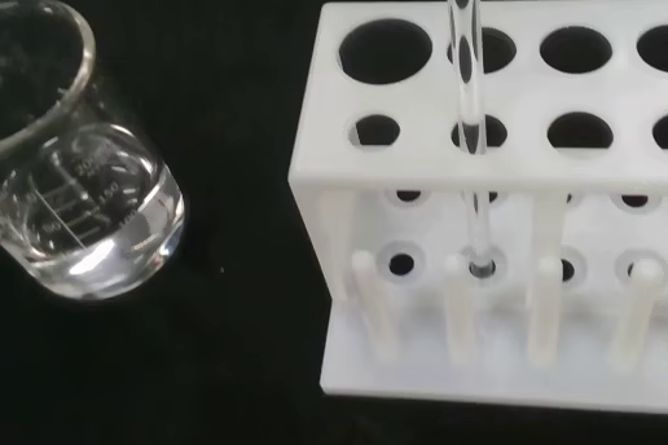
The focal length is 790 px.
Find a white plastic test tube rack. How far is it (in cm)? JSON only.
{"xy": [642, 171], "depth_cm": 21.2}
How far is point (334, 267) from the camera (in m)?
0.27
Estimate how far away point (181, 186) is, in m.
0.33
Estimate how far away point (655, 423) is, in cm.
25.9
